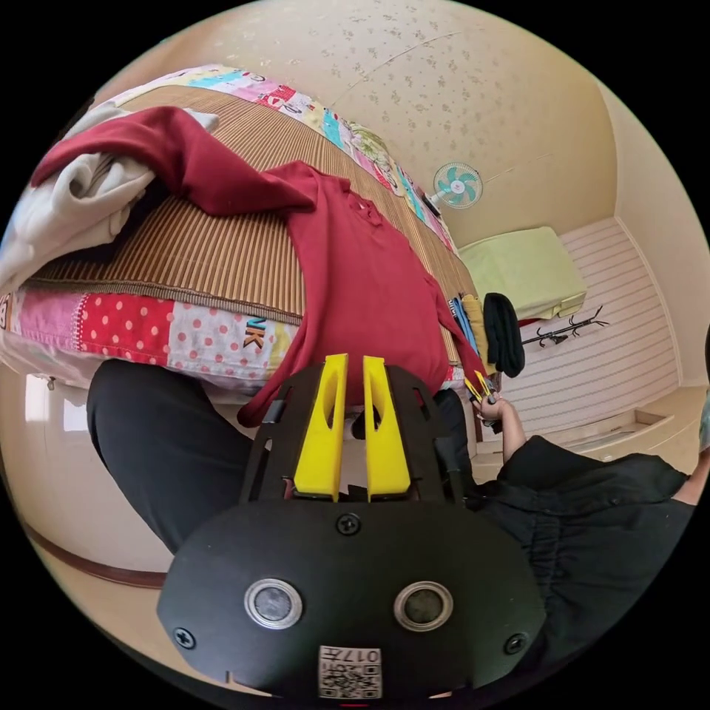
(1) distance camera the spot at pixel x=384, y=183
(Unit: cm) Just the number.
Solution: 83.3
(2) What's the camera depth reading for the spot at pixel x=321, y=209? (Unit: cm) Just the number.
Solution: 32.9
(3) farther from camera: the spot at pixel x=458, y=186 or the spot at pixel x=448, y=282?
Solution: spot at pixel x=458, y=186
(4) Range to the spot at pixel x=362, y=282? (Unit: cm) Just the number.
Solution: 39.7
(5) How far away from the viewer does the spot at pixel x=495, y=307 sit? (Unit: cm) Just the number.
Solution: 74.7
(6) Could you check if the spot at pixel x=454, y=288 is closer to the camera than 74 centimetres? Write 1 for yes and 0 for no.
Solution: 0
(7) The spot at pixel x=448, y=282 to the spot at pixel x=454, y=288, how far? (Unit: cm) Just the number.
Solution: 8.0
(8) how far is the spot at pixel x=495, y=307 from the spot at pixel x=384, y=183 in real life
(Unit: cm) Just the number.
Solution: 82.4
